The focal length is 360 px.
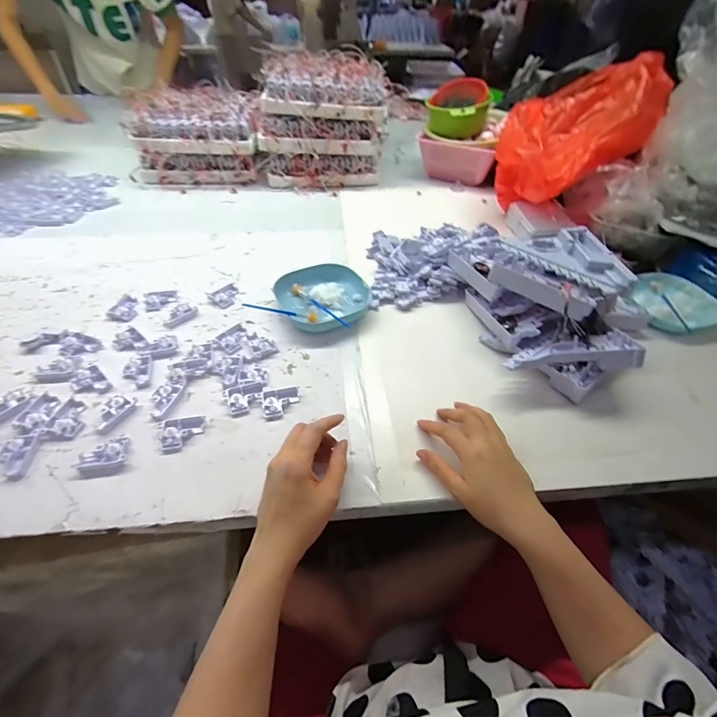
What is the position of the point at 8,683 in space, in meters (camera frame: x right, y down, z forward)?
(-0.732, 0.681, 0.761)

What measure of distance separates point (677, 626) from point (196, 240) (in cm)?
116.7

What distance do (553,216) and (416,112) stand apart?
957 mm

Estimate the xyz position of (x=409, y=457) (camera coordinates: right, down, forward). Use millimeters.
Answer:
(58, 112, 410)

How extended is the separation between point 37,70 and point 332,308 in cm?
152.2

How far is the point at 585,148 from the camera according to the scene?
0.642m

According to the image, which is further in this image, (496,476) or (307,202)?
(307,202)

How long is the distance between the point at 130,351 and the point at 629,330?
2.402ft

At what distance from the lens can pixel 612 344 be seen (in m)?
0.456

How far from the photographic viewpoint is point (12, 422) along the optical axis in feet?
1.385

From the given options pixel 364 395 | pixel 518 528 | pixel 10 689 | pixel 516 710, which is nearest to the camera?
pixel 516 710

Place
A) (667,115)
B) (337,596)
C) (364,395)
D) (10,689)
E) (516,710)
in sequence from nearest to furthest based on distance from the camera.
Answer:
(516,710) → (364,395) → (337,596) → (667,115) → (10,689)

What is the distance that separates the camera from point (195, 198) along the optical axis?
2.772 ft

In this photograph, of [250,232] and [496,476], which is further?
[250,232]

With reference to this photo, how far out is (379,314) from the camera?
0.586 metres

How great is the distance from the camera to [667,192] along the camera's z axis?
25.39 inches

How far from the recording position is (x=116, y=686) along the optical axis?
0.817 metres

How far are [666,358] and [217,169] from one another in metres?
0.981

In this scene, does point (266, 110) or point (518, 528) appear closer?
point (518, 528)

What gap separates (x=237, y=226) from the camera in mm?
768

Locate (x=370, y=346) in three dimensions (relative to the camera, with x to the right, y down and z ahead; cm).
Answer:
(1.8, -1.8, 53.5)

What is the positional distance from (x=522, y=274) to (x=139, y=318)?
0.564 metres

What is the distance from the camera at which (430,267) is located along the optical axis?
0.608 metres
